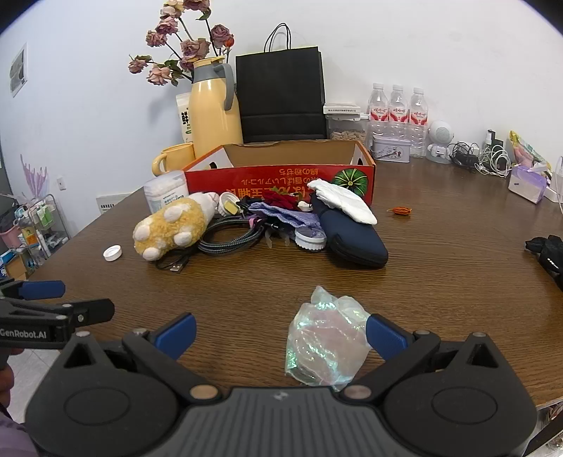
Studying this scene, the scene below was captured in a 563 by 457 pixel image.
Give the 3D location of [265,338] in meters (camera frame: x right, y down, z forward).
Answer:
(-0.014, 0.070, 0.211)

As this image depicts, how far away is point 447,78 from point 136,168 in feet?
4.19

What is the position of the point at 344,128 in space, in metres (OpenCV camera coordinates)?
(0.171, -0.343, 0.645)

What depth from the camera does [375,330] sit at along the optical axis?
0.375ft

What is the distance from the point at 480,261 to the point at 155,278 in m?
0.41

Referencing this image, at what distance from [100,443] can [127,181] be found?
51.80 inches

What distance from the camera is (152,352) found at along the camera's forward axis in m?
0.07

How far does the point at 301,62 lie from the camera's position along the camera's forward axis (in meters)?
0.57

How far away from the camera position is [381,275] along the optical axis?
0.26 m

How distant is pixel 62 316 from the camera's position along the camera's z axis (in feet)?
0.40

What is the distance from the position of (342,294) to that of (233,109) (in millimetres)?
568

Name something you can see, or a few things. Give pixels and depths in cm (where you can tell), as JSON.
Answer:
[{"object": "crinkled plastic bag", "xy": [324, 338]}, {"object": "plush toy", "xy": [172, 225], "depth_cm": 28.6}, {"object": "red cardboard box", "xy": [282, 178], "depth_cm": 39.2}, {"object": "table", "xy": [440, 253], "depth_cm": 28.7}]

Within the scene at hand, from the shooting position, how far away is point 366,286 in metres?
0.25

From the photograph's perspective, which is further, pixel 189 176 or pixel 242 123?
pixel 242 123

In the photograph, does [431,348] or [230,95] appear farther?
[230,95]

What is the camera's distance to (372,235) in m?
0.27

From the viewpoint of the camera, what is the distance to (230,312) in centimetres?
23.8

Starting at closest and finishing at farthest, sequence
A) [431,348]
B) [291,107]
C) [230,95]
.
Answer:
[431,348]
[230,95]
[291,107]
